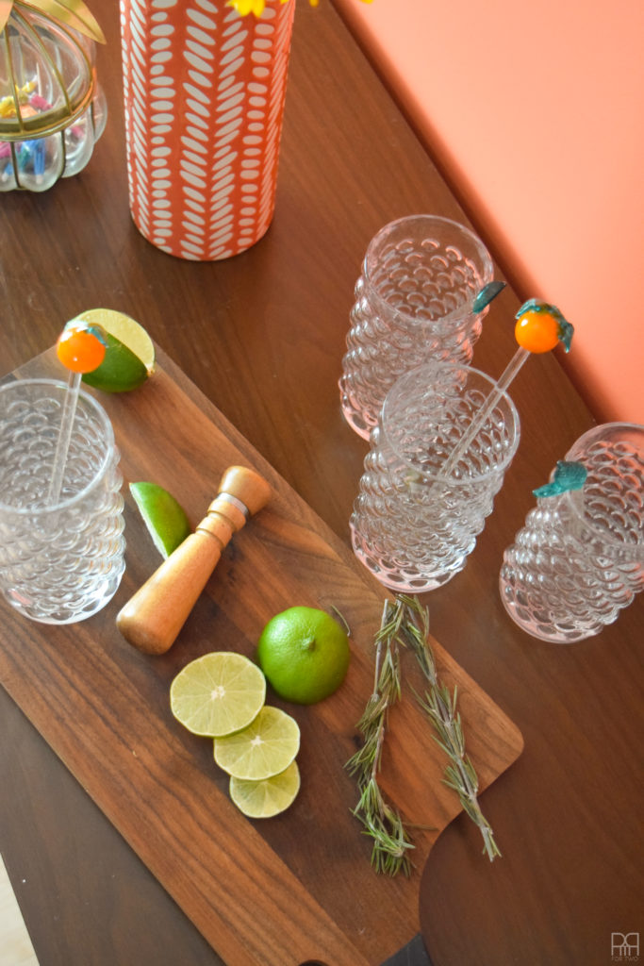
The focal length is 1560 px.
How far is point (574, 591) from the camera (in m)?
0.877
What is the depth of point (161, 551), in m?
0.863
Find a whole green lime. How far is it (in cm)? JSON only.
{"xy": [304, 654], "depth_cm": 83.0}
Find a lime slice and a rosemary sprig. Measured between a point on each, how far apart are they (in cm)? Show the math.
Lime slice: pixel (217, 693), depth: about 82.5 cm
Rosemary sprig: pixel (371, 755), depth: about 82.8 cm
Difference in the image plane: about 8.8 cm
Depth difference = 82.8 - 82.5 = 0.3 cm
Distance = sqrt(difference in the image plane^2 + depth difference^2) = sqrt(8.8^2 + 0.3^2) = 8.8 cm
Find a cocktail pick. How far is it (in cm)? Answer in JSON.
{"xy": [78, 361], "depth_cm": 72.3}
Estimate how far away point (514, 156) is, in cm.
96.4
